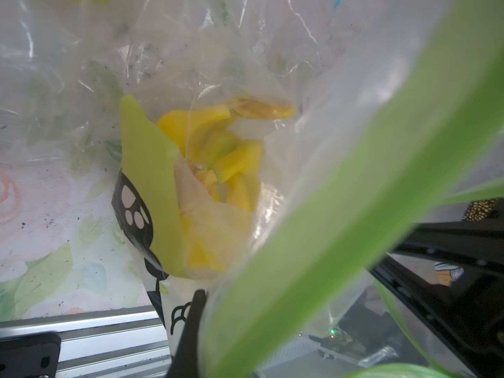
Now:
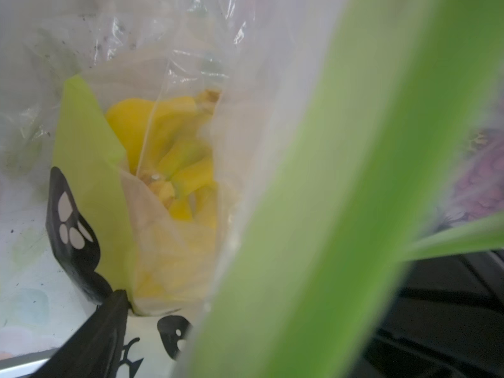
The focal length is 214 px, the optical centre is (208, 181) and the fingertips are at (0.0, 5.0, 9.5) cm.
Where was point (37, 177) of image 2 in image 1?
[93, 177]
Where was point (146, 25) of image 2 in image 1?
[169, 42]
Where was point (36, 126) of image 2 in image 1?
[87, 137]
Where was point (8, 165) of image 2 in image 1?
[72, 169]
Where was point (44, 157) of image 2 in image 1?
[97, 161]
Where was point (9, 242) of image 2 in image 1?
[77, 227]
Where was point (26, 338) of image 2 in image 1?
[92, 299]
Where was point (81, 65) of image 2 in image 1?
[120, 83]
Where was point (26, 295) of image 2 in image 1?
[91, 267]
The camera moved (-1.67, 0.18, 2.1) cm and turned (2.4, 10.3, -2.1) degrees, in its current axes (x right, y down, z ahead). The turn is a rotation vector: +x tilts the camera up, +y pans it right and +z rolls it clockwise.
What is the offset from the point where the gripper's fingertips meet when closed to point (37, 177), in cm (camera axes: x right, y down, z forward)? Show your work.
In image 1: (93, 177)
Lens distortion: small
With the camera's turn undone = (93, 177) rotated by (-2.4, -10.3, 2.1) degrees = (38, 181)
Disparity in y = 181 - 177 = 4 px, too small to triangulate
Depth by eye ≈ 14.6 cm
Right of the camera = (x - centre x) * depth / focal length = (37 - 208) * 14.6 / 214 = -11.7 cm
Down from the camera = (y - centre y) * depth / focal length = (177 - 181) * 14.6 / 214 = -0.3 cm
From the fingertips = (right, down, depth) - fingertips = (-11.7, -0.3, 14.6) - (0.0, 5.0, 9.5) = (-11.7, -5.3, 5.1) cm
Between the fingers? no
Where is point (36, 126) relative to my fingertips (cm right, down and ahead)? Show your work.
In image 1: (87, 137)
Lens distortion: small
With the camera's turn undone = (87, 137) rotated by (-2.4, -10.3, 2.1) degrees = (33, 135)
Disparity in y = 135 - 126 = 9 px, too small to triangulate
Depth by eye ≈ 14.1 cm
Right of the camera ≈ -11.3 cm
Down from the camera ≈ -3.4 cm
From the fingertips = (right, down, depth) - fingertips = (-11.3, -3.4, 14.1) - (0.0, 5.0, 9.5) = (-11.3, -8.4, 4.6) cm
Between the fingers? no
